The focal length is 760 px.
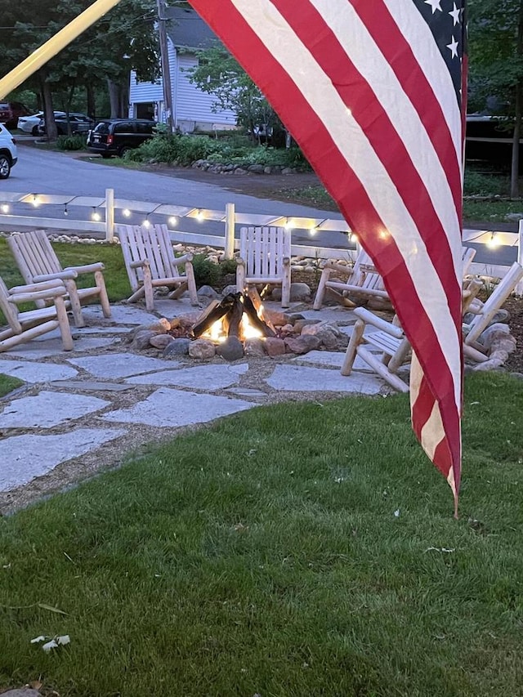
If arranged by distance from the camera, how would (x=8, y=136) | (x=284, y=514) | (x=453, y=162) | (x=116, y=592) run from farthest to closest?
(x=8, y=136) → (x=284, y=514) → (x=116, y=592) → (x=453, y=162)

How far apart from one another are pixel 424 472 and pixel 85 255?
305 inches

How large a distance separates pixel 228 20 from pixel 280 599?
6.94ft

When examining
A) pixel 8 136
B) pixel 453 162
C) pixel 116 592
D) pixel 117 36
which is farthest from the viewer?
pixel 117 36

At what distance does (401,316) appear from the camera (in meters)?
1.60

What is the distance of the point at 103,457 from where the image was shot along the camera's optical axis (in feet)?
14.1

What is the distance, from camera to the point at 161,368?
6219 mm

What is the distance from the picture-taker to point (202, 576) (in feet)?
9.87

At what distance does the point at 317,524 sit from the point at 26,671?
1400 mm

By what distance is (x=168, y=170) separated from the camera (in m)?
26.3

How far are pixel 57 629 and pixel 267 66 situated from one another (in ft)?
6.89

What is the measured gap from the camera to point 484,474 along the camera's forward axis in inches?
158

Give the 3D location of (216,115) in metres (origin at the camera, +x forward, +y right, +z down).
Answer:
(40.56, -2.37, -12.38)

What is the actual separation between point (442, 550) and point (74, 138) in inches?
1322

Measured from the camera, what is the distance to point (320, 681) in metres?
2.46

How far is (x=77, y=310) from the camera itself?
7.48 meters

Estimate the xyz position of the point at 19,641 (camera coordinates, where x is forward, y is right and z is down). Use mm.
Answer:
(2635, -837, 1010)

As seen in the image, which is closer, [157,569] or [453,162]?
[453,162]

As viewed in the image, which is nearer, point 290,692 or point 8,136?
point 290,692

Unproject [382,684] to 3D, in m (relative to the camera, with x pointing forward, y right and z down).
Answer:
(2.44, 0.39, 1.08)

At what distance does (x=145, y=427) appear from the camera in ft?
15.7

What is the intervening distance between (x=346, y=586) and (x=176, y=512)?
927 millimetres

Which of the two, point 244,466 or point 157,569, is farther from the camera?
point 244,466
